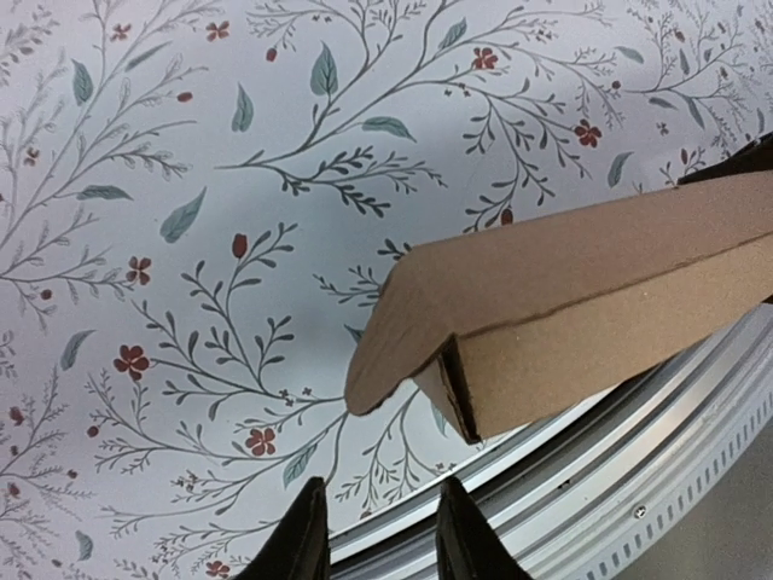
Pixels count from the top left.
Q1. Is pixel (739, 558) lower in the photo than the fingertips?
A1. Yes.

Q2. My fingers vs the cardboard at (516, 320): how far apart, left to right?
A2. Close to 1.4 in to the right.

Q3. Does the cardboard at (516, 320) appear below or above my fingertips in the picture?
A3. The cardboard at (516, 320) appears above the fingertips in the picture.

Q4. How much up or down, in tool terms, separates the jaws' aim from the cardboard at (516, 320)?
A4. Go 1.3 in up.

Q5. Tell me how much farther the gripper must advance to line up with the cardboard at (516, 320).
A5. It's 1.2 in.

